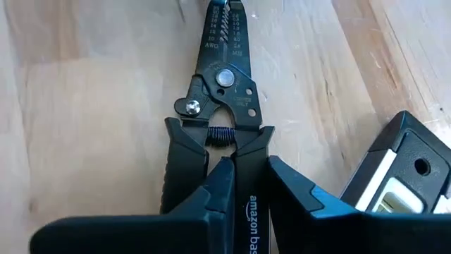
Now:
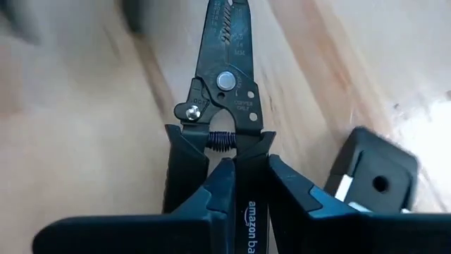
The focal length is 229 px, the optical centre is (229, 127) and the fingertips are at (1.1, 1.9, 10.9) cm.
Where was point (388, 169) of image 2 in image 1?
[430, 155]
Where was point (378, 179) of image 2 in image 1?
[420, 161]
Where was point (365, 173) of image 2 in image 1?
[407, 153]
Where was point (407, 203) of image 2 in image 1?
[446, 190]
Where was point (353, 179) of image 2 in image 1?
[396, 155]
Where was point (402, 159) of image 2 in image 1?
[442, 149]
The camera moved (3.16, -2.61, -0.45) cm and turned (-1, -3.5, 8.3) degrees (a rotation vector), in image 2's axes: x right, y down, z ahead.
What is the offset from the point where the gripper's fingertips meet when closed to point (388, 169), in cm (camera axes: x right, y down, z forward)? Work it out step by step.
In image 1: (430, 155)
Lens distortion: small
Without the rotation = (430, 155) rotated by (1, 3.5, -8.3) degrees = (458, 120)
Parallax in x = 458 - 388 = 70 px
Pixels from centre = 458 - 229 = 229 px
Depth = (focal length × move right - pixels from centre × move ahead) / parallax = (229 × 3.16 - 229 × (-0.45)) / 70 = (723.64 - (-103.05)) / 70 = 826.69 / 70 = 11.8 cm
Right of the camera = (x - centre x) × depth / focal length = (388 - 229) × 11.8 / 229 = 8.2 cm
Down from the camera = (y - centre y) × depth / focal length = (169 - 127) × 11.8 / 229 = 2.2 cm
From the fingertips = (right, down, depth) - fingertips = (8.2, 2.2, 11.8) - (1.1, 1.9, 10.9) = (7.1, 0.3, 0.9) cm
Between the fingers? no
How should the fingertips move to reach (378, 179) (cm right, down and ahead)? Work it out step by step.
In image 1: (420, 161)
Lens distortion: small
Without the rotation = (420, 161) rotated by (1, 3.5, -8.3) degrees = (448, 128)
Parallax in x = 448 - 378 = 70 px
Pixels from centre = 448 - 229 = 219 px
Depth = (focal length × move right - pixels from centre × move ahead) / parallax = (229 × 3.16 - 219 × (-0.45)) / 70 = (723.64 - (-98.55)) / 70 = 822.19 / 70 = 11.7 cm
Right of the camera = (x - centre x) × depth / focal length = (378 - 229) × 11.7 / 229 = 7.6 cm
Down from the camera = (y - centre y) × depth / focal length = (179 - 127) × 11.7 / 229 = 2.7 cm
From the fingertips = (right, down, depth) - fingertips = (7.6, 2.7, 11.7) - (1.1, 1.9, 10.9) = (6.5, 0.8, 0.8) cm
Between the fingers? no
